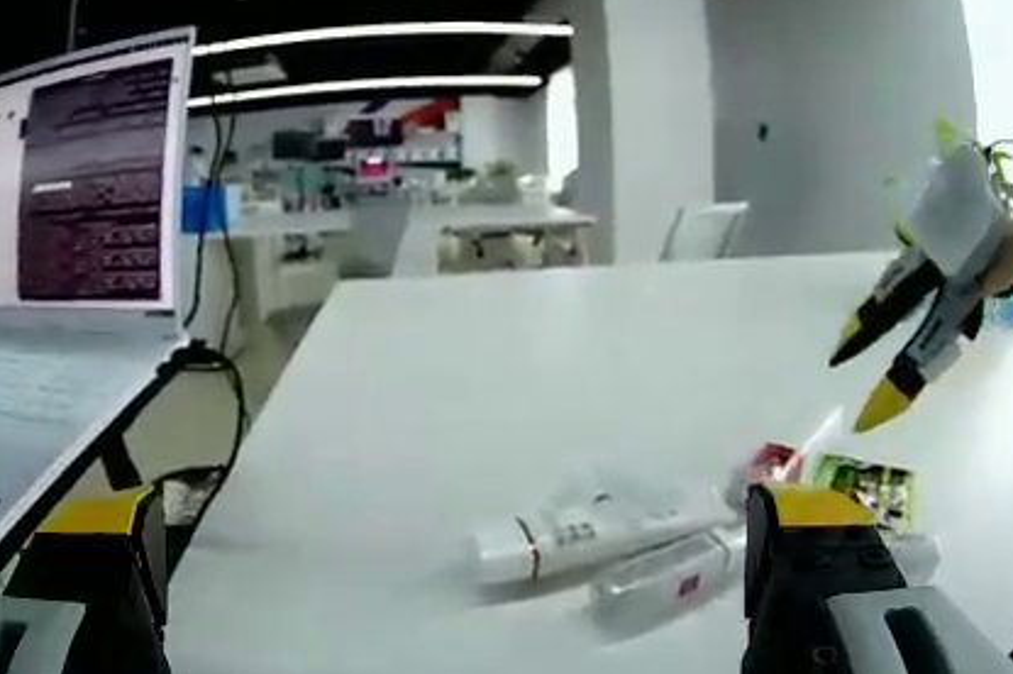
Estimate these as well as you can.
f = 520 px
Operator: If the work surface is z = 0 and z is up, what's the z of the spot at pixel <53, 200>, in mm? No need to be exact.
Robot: About 248 millimetres.
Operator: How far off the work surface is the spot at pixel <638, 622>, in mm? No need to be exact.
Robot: About 0 millimetres.
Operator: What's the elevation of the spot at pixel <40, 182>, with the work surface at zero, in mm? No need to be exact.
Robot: About 265 millimetres.
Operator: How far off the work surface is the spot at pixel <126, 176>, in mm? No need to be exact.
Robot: About 258 millimetres.
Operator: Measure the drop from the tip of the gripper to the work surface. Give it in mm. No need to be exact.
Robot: About 167 millimetres.
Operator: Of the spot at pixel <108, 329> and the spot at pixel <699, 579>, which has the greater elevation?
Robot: The spot at pixel <108, 329>.
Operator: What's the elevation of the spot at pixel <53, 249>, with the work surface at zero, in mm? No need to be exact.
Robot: About 208 millimetres.
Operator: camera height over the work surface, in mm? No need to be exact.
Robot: About 240 millimetres.
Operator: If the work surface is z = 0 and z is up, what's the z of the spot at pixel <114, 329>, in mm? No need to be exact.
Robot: About 143 millimetres.
